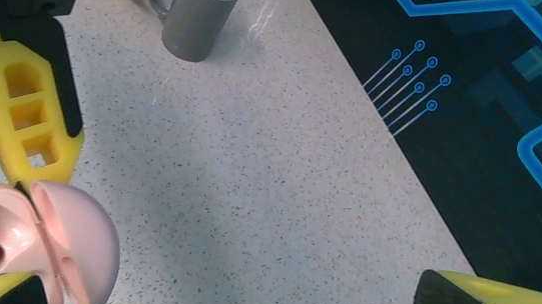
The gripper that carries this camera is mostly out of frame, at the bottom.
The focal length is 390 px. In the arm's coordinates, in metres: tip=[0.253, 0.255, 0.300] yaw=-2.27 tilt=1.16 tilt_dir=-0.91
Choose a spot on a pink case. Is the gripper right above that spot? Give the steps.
Pink case: pixel (61, 239)
Where the gripper would land: below the image
Gap right in the image ≈ -0.040 m
Gap up in the image ≈ 0.020 m
Image right, in the arm's axes = (cos(yaw), sin(yaw)) = (cos(-2.27), sin(-2.27)) = (-0.644, -0.765)
Image up, in the arm's axes = (-sin(yaw), cos(yaw)) = (0.765, -0.644)
Move = gap right * image right + gap up * image up = -0.040 * (-0.644, -0.765) + 0.020 * (0.765, -0.644) = (0.041, 0.018) m
Goal = tip + move = (0.253, 0.255) + (0.041, 0.018) = (0.294, 0.273) m
Distance to move = sqrt(0.041^2 + 0.018^2) = 0.045 m
Lined up (within 0.02 m)? 0.045 >= 0.02, so no
